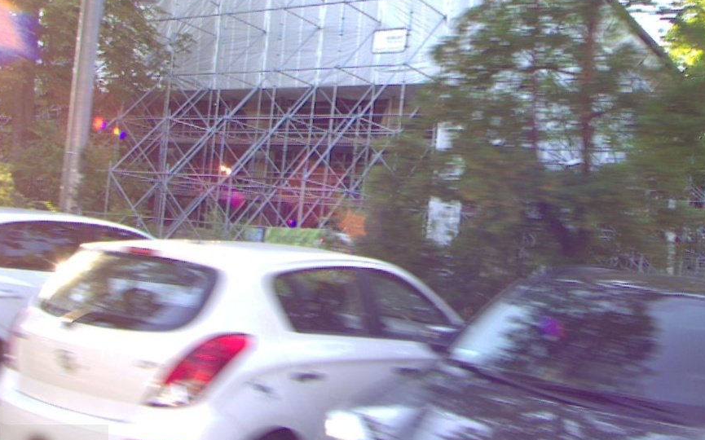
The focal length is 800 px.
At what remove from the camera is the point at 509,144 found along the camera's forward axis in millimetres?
7662

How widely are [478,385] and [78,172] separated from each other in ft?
38.1

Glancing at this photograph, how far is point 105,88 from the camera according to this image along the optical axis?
106 feet

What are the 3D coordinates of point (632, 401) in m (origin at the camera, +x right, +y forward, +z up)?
(1.07, 2.96, -0.67)

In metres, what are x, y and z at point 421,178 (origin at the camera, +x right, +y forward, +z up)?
(0.77, 8.83, 0.43)

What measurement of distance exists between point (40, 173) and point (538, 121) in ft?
70.3

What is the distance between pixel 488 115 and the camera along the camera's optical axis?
7.66 metres

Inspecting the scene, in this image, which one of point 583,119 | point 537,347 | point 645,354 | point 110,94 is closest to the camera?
point 537,347

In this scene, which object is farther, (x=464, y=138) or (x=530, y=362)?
(x=464, y=138)

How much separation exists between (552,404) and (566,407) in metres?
0.08

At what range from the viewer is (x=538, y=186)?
6.76 m

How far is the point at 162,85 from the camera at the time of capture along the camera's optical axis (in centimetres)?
3226

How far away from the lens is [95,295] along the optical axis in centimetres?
475

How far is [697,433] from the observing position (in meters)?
2.62

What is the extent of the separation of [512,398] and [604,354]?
1.43m

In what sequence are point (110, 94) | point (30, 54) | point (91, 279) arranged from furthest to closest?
point (110, 94)
point (30, 54)
point (91, 279)

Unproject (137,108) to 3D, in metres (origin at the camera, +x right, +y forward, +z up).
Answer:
(-8.26, 32.33, 4.09)

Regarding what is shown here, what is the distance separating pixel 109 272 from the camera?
4583 millimetres

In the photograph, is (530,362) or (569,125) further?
(569,125)

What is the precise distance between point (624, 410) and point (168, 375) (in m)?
1.98

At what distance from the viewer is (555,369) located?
14.2 feet

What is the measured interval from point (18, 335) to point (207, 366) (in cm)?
140

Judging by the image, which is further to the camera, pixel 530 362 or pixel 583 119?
pixel 583 119
